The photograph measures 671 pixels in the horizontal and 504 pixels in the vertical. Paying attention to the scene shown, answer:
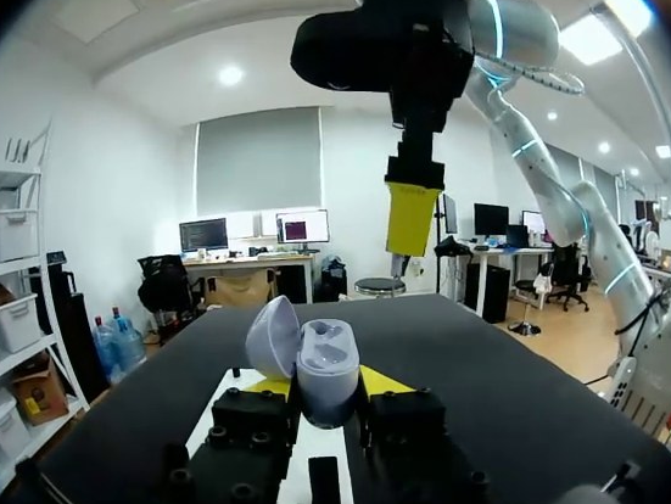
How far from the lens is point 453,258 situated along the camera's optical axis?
2649 mm

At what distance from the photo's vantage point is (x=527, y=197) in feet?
9.33

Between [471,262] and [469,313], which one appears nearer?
[469,313]

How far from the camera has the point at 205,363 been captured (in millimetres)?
351

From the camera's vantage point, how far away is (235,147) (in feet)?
9.05

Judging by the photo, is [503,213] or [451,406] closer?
[451,406]

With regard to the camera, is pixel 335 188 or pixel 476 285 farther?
pixel 335 188

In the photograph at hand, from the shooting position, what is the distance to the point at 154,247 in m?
2.29

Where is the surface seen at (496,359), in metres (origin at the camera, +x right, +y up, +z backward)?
(0.250, -0.160, -0.312)

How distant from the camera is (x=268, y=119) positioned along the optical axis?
275.3 cm

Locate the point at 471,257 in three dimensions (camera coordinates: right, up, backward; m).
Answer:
(1.392, -0.035, -2.361)

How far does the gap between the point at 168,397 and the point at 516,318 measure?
9.112 feet

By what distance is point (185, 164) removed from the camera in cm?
273.2

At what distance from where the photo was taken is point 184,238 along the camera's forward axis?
2.57 metres

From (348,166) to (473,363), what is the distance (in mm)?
2789

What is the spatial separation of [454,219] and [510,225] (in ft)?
2.56

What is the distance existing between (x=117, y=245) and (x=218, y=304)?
4.278ft
